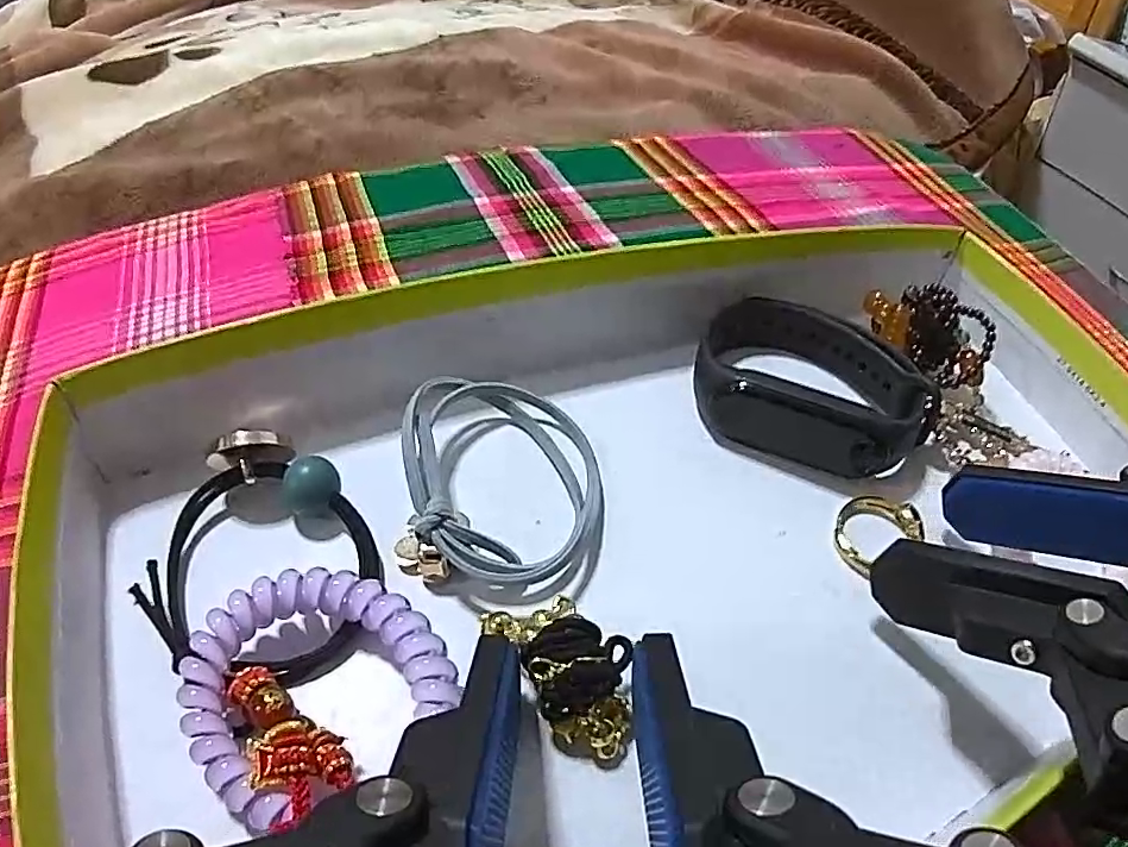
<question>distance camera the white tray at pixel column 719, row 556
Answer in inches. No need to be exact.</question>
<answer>Maybe 6 inches.</answer>
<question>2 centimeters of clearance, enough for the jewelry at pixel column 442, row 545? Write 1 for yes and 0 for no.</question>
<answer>0</answer>
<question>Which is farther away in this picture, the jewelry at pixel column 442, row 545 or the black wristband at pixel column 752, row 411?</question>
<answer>It's the black wristband.</answer>
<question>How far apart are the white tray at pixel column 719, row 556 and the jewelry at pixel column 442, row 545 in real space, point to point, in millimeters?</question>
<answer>~61 millimeters</answer>
